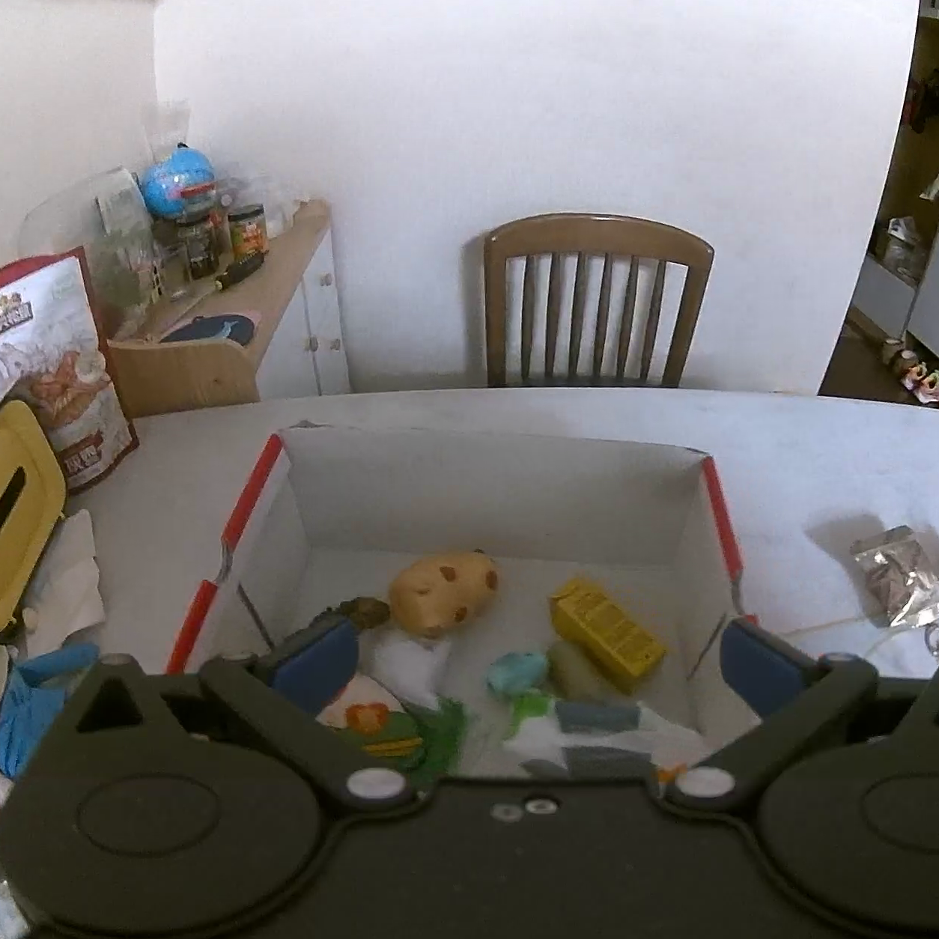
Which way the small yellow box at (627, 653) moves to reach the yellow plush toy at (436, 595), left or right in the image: left.
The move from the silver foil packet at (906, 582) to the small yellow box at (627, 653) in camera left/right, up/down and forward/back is 234 millimetres left, 25 millimetres down and 50 millimetres back.
